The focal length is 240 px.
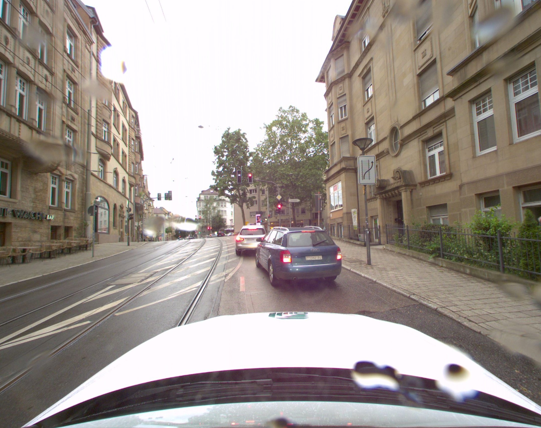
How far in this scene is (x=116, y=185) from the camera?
91.2 feet

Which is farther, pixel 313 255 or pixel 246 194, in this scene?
pixel 246 194

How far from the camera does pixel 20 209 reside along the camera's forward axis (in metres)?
13.1

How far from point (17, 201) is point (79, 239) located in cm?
423

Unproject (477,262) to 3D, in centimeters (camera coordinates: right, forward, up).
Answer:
(560, 611, -130)

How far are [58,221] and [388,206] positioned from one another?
20.4m

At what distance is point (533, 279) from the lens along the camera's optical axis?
4.73 m

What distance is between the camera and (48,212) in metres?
15.1

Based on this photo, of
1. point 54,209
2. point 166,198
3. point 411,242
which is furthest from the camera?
point 166,198

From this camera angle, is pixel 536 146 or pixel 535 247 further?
pixel 536 146

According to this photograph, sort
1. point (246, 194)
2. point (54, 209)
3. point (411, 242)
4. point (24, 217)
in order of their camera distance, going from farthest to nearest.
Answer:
point (246, 194), point (54, 209), point (24, 217), point (411, 242)

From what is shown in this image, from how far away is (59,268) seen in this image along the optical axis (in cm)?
1066

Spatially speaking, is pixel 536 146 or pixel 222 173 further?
pixel 222 173

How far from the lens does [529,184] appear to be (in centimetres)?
622

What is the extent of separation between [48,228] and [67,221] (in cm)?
193

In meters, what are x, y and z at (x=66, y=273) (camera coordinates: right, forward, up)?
(-7.56, 9.46, -2.22)

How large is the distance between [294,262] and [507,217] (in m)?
5.43

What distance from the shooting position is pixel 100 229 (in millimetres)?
24634

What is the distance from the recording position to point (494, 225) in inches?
222

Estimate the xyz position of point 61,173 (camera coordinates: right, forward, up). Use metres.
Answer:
(-13.37, 16.47, 2.57)

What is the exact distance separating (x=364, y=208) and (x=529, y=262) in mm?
12481

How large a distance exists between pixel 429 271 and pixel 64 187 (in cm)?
2159

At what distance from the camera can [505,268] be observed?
530 cm
